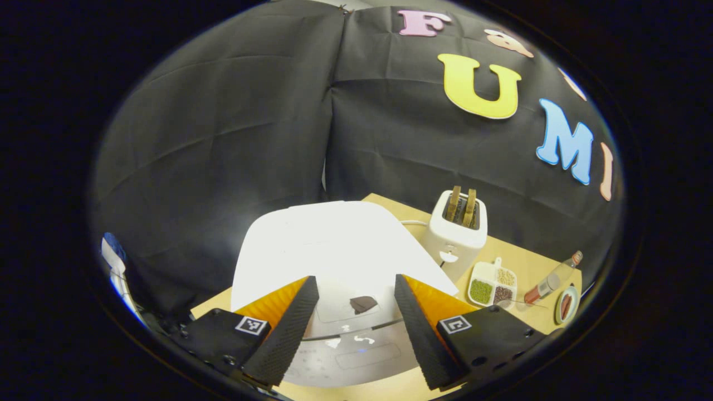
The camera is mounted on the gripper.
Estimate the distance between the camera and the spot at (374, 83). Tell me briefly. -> The camera is 17.6 inches from the spot at (374, 83).
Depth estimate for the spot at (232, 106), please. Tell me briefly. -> It's 14.5 inches away.
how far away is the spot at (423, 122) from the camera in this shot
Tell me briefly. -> About 17.3 inches.
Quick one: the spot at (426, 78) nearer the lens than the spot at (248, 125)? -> Yes.
